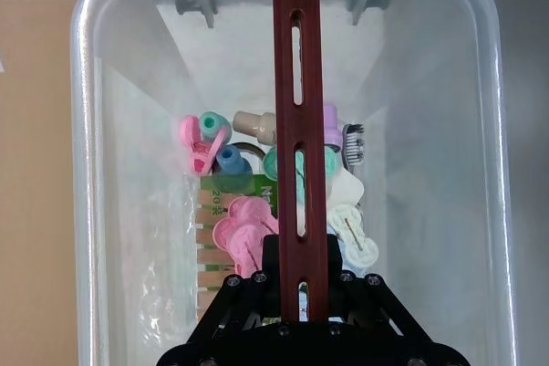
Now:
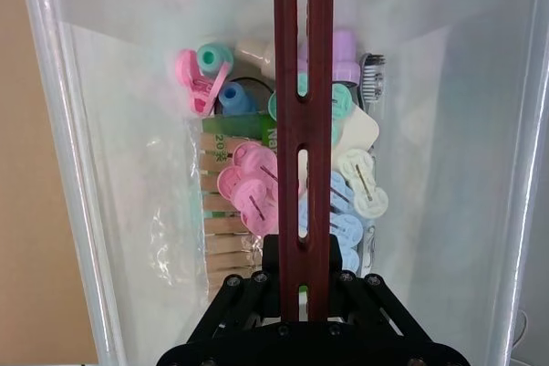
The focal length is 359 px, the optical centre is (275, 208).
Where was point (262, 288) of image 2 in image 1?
on the gripper
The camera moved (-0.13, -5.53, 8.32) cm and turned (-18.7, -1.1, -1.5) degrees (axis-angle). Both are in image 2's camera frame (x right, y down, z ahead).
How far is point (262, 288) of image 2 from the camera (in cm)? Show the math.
In image 1: it moves with the camera, so can't triangulate
Estimated depth ~ 14.9 cm
